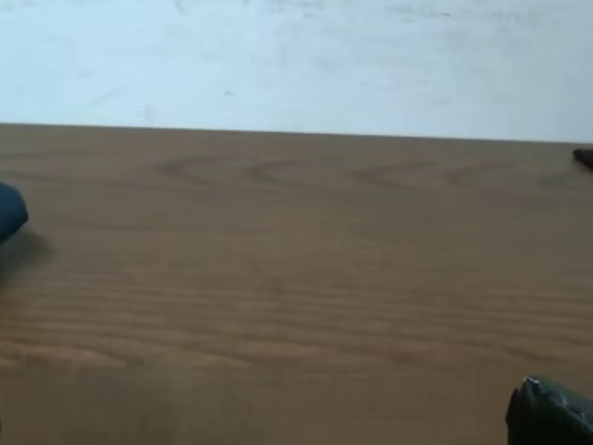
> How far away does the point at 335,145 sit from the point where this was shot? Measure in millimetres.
around 604 mm
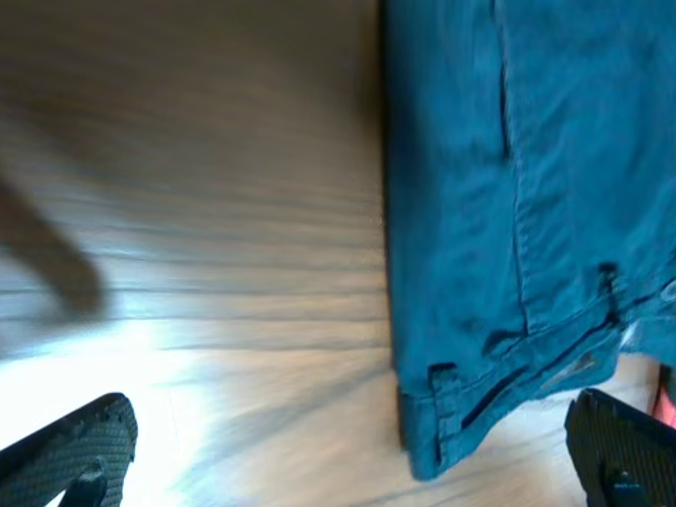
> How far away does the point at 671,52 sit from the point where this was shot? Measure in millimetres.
around 229 mm
